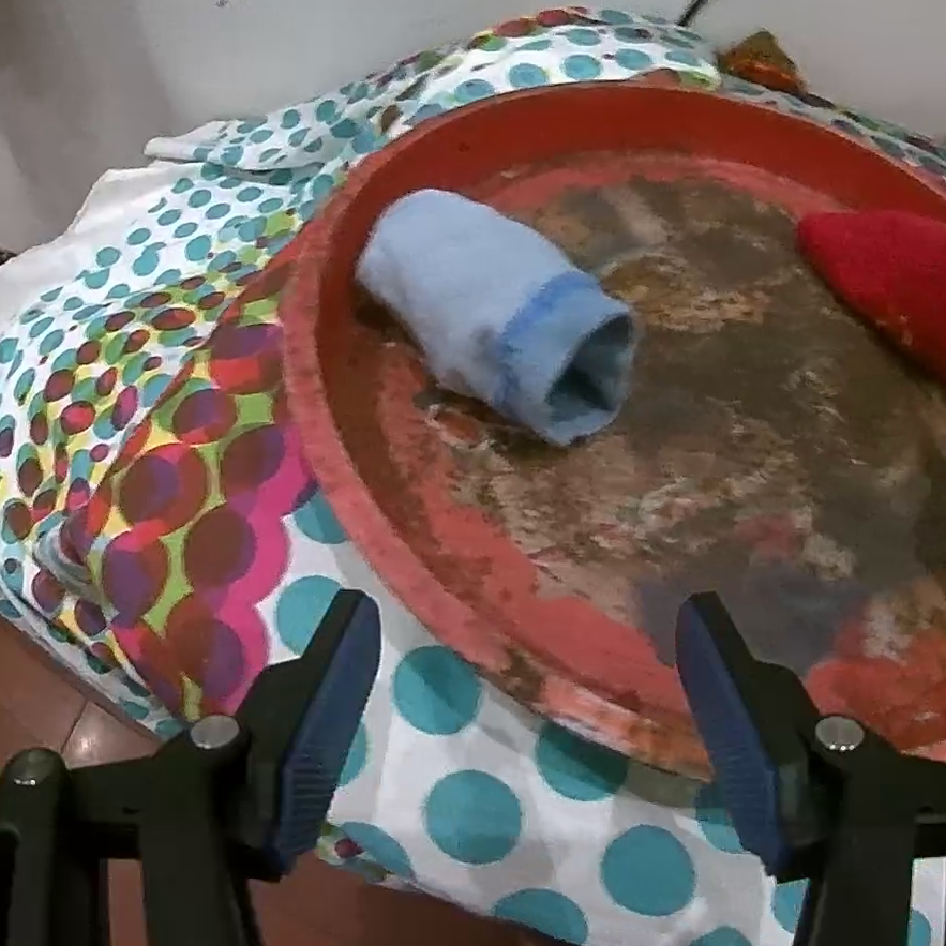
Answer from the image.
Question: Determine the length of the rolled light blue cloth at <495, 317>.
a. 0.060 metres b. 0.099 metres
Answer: b

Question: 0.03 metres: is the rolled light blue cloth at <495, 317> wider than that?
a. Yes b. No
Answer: a

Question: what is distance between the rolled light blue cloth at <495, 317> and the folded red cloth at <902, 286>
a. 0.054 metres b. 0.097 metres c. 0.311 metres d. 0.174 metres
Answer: d

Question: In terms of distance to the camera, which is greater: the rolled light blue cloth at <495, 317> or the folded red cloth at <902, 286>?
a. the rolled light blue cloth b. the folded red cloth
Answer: b

